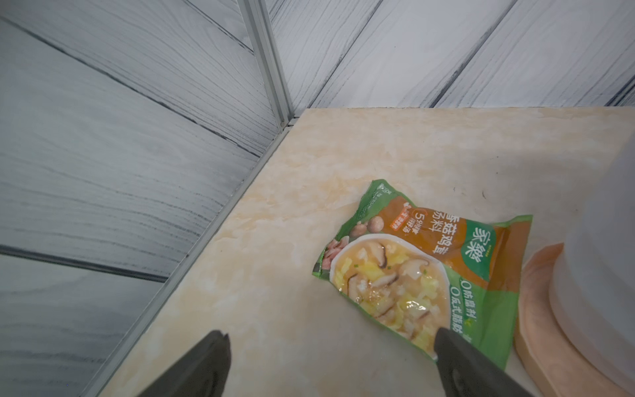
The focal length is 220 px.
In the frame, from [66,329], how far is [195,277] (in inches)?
4.09

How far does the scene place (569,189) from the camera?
0.222 metres

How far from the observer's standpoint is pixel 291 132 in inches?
15.05

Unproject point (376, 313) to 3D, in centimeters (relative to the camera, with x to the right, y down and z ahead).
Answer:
(3.8, 7.1, 16.4)

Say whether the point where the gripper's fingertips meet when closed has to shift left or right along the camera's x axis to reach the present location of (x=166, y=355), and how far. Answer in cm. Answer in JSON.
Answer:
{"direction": "left", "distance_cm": 13.1}

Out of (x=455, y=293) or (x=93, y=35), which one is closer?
(x=455, y=293)

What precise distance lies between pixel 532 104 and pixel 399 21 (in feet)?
0.717

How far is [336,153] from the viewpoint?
1.055ft

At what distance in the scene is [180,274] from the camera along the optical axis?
0.244m

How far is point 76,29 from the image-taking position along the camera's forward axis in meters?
0.198

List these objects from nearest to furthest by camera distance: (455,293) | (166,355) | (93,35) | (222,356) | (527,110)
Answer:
(222,356)
(455,293)
(166,355)
(93,35)
(527,110)

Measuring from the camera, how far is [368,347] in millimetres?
162

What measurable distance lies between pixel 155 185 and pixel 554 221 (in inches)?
16.31

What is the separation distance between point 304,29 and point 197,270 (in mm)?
362

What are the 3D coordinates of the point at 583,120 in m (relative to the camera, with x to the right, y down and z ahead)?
(0.334, -0.110, 0.287)

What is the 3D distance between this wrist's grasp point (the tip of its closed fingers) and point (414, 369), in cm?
9.5

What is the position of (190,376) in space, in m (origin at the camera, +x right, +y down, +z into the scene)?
(-0.041, 0.047, 0.068)

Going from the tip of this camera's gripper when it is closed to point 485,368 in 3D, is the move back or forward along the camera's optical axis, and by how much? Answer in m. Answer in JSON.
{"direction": "back", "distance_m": 0.027}

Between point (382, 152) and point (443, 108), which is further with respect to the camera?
point (443, 108)

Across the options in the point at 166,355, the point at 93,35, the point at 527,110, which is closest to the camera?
the point at 166,355

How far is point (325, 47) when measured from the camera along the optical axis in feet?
1.184

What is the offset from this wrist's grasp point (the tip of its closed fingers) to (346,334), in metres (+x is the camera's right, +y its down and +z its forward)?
(0.016, 0.038, 0.074)

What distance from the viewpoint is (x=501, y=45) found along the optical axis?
0.292 meters

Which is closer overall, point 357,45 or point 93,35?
point 93,35

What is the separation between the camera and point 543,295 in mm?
160

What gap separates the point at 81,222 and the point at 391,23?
16.74 inches

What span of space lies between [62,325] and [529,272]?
15.31 inches
